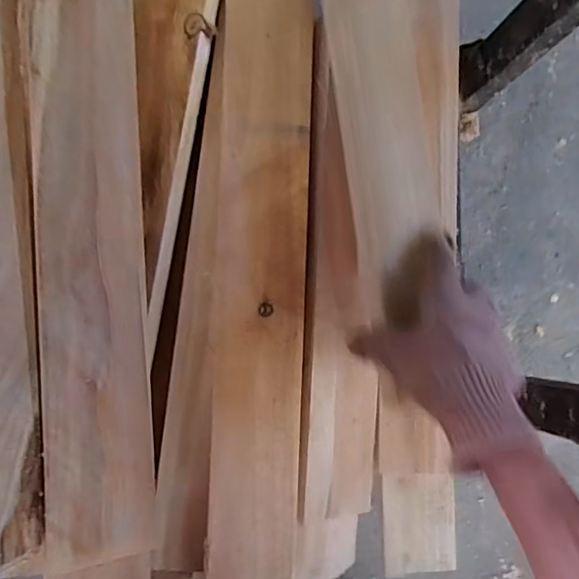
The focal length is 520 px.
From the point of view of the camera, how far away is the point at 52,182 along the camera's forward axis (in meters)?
0.361

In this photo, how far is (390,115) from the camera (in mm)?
425

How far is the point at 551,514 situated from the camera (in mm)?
282

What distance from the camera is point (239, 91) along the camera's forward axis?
432 millimetres

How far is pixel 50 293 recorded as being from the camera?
0.354m

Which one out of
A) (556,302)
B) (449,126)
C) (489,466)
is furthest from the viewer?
(556,302)

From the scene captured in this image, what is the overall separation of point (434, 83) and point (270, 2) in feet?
0.552

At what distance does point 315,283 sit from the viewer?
446mm

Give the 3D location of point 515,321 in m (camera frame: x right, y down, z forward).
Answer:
(0.330, 0.048, 0.762)

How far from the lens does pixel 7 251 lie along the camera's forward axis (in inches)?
13.79

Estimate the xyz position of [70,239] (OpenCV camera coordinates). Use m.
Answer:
(-0.154, -0.035, 0.364)

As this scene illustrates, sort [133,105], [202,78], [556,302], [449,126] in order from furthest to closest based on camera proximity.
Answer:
[556,302], [449,126], [202,78], [133,105]

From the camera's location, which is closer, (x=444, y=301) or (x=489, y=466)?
(x=489, y=466)

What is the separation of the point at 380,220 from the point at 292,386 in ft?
0.495

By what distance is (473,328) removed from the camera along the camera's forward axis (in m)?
0.352

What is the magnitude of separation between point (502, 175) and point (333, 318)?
1.504ft

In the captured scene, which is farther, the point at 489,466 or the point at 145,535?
the point at 145,535

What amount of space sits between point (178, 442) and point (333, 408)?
0.137 meters

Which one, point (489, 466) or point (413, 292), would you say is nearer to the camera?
point (489, 466)

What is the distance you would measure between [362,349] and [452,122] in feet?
0.833

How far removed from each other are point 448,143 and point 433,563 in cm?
40.4

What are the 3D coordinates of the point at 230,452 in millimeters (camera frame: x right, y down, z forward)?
(-47, 131, 408)

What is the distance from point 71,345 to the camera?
353mm
